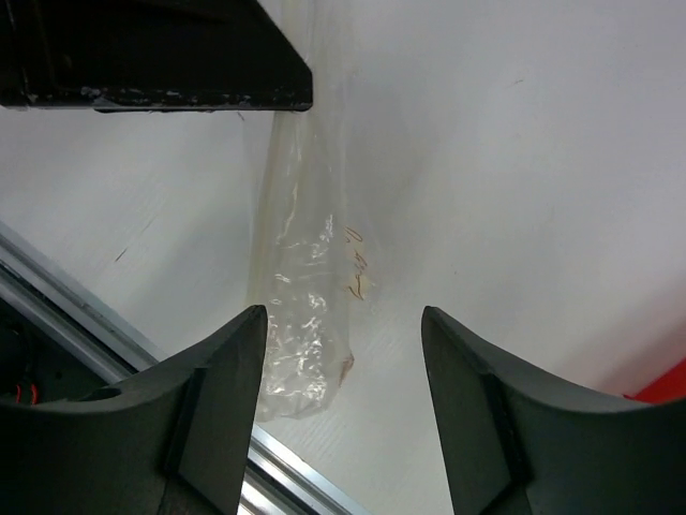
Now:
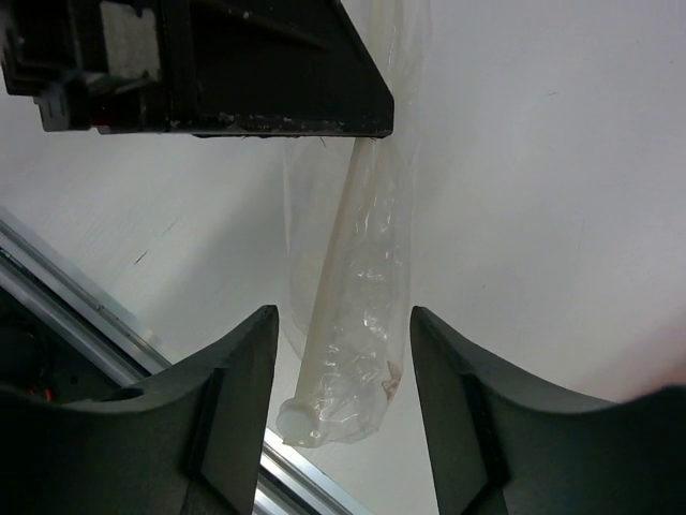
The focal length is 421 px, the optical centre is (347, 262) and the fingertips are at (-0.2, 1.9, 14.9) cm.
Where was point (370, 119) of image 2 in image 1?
[283, 92]
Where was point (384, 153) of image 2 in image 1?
[308, 127]
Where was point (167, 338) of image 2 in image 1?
[150, 335]
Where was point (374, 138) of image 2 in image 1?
[295, 112]
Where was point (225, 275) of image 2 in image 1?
[202, 270]
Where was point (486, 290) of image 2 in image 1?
[459, 277]
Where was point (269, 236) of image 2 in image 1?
[242, 231]
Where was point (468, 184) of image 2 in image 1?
[436, 174]
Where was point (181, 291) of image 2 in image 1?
[161, 287]
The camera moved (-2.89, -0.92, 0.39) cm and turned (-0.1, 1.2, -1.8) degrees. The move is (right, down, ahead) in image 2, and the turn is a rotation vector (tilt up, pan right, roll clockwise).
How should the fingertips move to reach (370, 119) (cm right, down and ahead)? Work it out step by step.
Same point in image 1: (283, 92)
Lens distortion: small
Corrected for the turn = (283, 92) rotated by (0.1, -1.2, 1.8) degrees = (279, 89)
Disparity in x = 279 - 370 = -91 px
Pixels from centre = 279 - 347 = -68 px
Depth = (focal length * move right - pixels from centre * move ahead) / disparity = (421 * (-2.89) - (-68) * 0.39) / (-91) = (-1216.69 - (-26.52)) / (-91) = -1190.17 / (-91) = 13.1 cm
Right of the camera = (x - centre x) * depth / focal length = (370 - 347) * 13.1 / 421 = 0.7 cm
Down from the camera = (y - centre y) * depth / focal length = (119 - 262) * 13.1 / 421 = -4.4 cm
Offset = (right, down, depth) - fingertips = (0.7, -4.4, 13.1) - (-0.2, 1.9, 14.9) = (0.9, -6.3, -1.8) cm
Between the fingers? no
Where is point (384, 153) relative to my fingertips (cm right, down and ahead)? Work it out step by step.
Same point in image 1: (308, 127)
Lens distortion: small
Corrected for the turn = (308, 127) rotated by (0.1, -1.2, 1.8) degrees = (303, 125)
Disparity in x = 303 - 384 = -81 px
Pixels from centre = 303 - 347 = -44 px
Depth = (focal length * move right - pixels from centre * move ahead) / disparity = (421 * (-2.89) - (-44) * 0.39) / (-81) = (-1216.69 - (-17.16)) / (-81) = -1199.53 / (-81) = 14.8 cm
Right of the camera = (x - centre x) * depth / focal length = (384 - 347) * 14.8 / 421 = 1.3 cm
Down from the camera = (y - centre y) * depth / focal length = (153 - 262) * 14.8 / 421 = -3.8 cm
Offset = (right, down, depth) - fingertips = (1.3, -3.8, 14.8) - (-0.2, 1.9, 14.9) = (1.5, -5.7, -0.1) cm
Between the fingers? no
